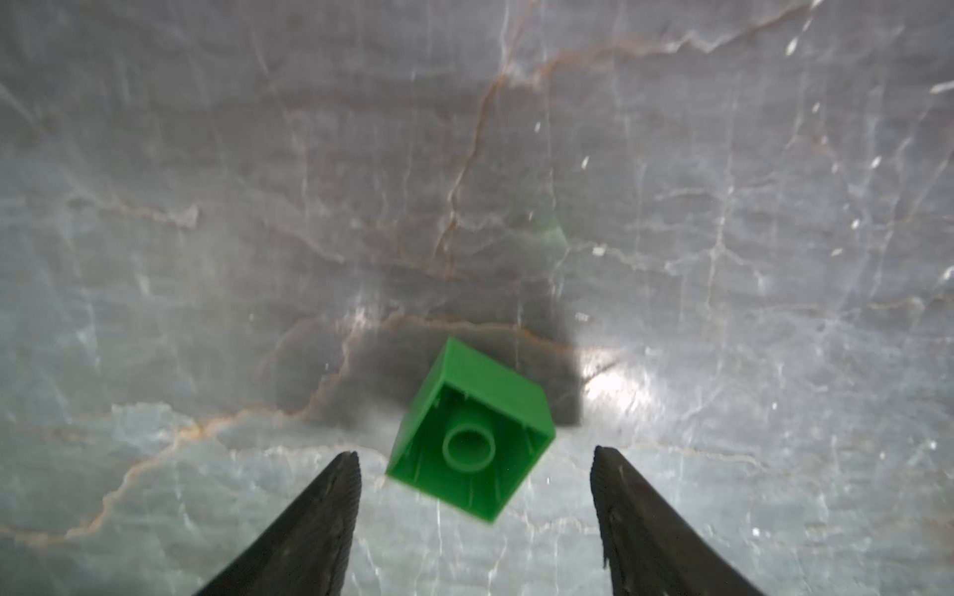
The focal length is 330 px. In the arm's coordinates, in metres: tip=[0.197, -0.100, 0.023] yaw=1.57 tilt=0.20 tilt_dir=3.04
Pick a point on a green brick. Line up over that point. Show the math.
Green brick: at (470, 430)
Going straight down, the gripper lands at: (476, 473)
Offset right in the image ≈ -0.002 m
Offset up in the image ≈ 0.015 m
Image right, in the arm's axes = (cos(yaw), sin(yaw)) = (cos(1.57), sin(1.57)) = (0.001, 1.000)
Image up, in the arm's axes = (-sin(yaw), cos(yaw)) = (-1.000, 0.001)
Move = offset right × image right + offset up × image up = -0.002 × (0.001, 1.000) + 0.015 × (-1.000, 0.001) = (-0.015, -0.002) m
New position = tip + move = (0.197, -0.100) + (-0.015, -0.002) = (0.182, -0.102) m
Distance to move = √((-0.015)² + (-0.002)²) = 0.015 m
Lined up to begin with (within 0.02 m)? 0.015 < 0.02, so yes
